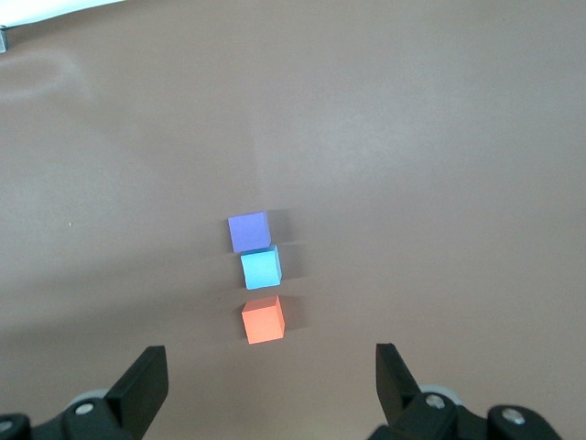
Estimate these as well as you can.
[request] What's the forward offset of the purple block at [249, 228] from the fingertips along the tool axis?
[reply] around 445mm
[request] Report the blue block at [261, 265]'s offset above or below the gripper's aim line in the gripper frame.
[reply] 67mm down
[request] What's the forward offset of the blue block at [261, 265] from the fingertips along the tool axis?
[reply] around 442mm
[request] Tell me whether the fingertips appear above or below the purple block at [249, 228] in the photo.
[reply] below
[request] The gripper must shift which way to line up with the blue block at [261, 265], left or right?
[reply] left
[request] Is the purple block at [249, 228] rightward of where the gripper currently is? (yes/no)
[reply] no
